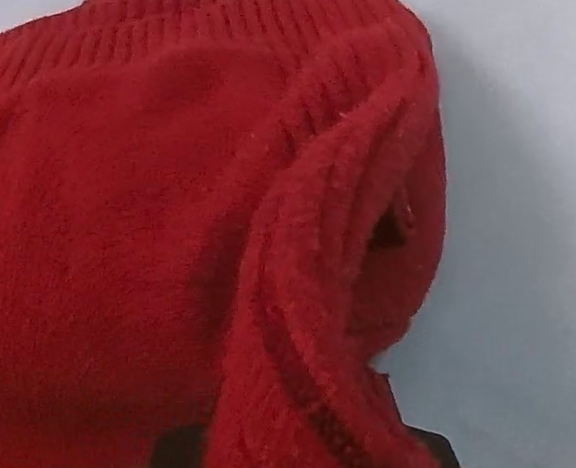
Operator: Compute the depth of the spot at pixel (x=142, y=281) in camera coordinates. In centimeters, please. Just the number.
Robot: 13.2
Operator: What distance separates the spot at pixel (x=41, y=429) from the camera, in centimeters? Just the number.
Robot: 11.7
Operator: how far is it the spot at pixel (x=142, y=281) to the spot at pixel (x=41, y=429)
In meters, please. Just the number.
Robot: 0.049
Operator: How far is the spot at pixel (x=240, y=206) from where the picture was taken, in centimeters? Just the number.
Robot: 14.5
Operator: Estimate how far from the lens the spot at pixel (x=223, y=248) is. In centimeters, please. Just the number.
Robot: 13.9
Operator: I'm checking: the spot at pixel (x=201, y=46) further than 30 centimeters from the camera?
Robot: no
